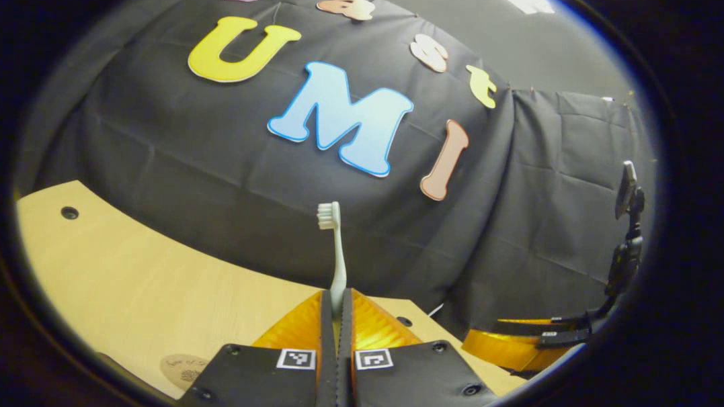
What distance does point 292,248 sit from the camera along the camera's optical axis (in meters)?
0.602

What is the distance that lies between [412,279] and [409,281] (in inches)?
0.54

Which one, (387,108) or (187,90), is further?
(387,108)

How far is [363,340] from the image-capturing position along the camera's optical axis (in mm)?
80

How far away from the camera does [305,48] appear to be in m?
0.532

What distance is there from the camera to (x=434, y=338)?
1.711 feet

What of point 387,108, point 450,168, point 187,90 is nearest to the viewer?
point 187,90

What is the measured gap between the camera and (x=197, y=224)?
18.70 inches

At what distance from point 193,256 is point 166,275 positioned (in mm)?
127

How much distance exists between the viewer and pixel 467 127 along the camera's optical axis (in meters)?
0.807

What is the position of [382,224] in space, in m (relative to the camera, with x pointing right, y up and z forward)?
(0.069, -0.079, 0.699)

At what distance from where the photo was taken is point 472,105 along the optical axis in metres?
0.816

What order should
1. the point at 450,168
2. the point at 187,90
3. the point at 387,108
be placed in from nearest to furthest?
the point at 187,90, the point at 387,108, the point at 450,168

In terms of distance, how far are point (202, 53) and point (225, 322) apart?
0.862m

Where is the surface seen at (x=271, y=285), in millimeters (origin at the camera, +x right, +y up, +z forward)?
(-221, -240, 475)

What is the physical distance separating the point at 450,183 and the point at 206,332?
0.879 m

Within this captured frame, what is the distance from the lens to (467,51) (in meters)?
0.803

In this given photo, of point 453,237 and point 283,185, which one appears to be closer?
point 283,185

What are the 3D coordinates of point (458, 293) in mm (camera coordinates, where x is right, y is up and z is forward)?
(452, -470, 838)

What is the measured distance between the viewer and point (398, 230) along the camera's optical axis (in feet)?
2.372

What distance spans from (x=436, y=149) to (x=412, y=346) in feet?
2.581

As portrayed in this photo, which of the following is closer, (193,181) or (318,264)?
(193,181)

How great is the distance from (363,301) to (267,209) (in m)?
0.517
